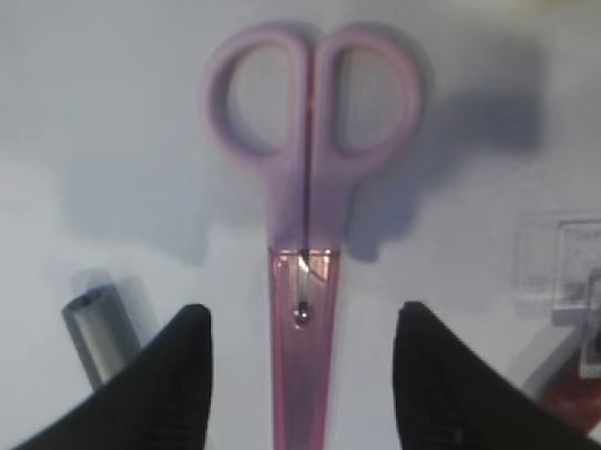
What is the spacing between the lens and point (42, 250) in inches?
5.88

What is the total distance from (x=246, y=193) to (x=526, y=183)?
0.070 metres

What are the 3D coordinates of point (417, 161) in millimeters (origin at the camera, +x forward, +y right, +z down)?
(142, 29, -16)

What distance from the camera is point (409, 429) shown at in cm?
11.0

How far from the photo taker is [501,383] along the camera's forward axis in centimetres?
8.9

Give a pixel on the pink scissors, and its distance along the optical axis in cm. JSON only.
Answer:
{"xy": [310, 225], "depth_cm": 14.4}

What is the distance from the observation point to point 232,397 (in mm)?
163

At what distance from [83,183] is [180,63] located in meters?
0.039

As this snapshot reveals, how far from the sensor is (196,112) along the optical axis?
0.138 m

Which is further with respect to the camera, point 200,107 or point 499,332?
point 499,332

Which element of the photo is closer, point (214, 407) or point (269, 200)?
point (269, 200)

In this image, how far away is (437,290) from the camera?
0.502 ft

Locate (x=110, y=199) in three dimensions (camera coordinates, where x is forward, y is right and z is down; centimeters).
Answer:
(14.5, -4.8, -0.7)

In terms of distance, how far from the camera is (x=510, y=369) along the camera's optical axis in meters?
0.161

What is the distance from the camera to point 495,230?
148 mm

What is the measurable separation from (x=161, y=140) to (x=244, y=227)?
30 millimetres
